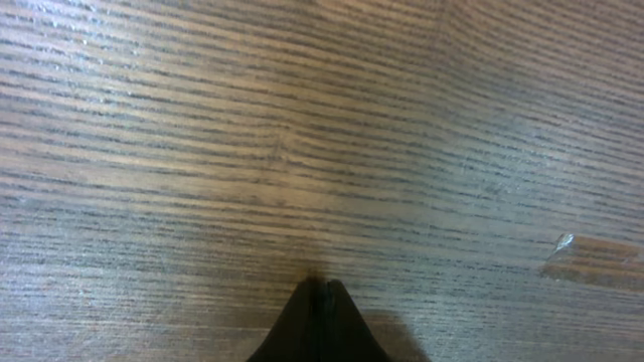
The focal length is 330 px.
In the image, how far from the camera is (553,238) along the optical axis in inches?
4.41

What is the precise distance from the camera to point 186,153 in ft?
0.272

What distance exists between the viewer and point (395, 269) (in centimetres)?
10.3

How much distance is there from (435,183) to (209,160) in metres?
0.065

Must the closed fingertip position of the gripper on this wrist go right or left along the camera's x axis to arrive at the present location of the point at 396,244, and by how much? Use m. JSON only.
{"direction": "right", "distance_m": 0.024}

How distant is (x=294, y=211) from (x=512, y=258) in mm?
77

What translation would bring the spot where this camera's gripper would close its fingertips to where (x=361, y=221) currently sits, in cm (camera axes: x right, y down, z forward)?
(1.2, -2.2, 0.2)

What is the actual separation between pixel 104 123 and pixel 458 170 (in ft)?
0.316

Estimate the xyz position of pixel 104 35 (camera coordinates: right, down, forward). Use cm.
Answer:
(-4.9, -3.3, 7.3)

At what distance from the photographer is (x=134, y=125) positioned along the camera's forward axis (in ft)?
0.259

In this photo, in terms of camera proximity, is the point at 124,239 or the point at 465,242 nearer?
the point at 124,239

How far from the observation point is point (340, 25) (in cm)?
8.2

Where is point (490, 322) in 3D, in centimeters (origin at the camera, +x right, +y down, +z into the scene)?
(6.0, 5.1, 11.7)

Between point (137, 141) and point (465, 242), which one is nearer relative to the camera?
point (137, 141)

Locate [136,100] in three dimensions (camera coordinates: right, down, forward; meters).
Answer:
(-0.045, -0.020, 0.078)

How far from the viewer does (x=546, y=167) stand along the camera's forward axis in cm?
10.4

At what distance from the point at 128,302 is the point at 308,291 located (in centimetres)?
5.1

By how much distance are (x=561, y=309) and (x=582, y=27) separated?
3.86 inches

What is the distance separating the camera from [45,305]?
8.6 cm

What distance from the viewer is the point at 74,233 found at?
83 millimetres

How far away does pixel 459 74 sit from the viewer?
91 mm

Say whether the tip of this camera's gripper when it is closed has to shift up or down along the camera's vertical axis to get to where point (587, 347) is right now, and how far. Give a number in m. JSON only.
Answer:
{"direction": "down", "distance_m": 0.033}

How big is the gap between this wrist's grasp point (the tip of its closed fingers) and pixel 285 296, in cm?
1.1

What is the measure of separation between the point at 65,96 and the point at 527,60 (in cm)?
12.1

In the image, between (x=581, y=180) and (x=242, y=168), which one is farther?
(x=581, y=180)
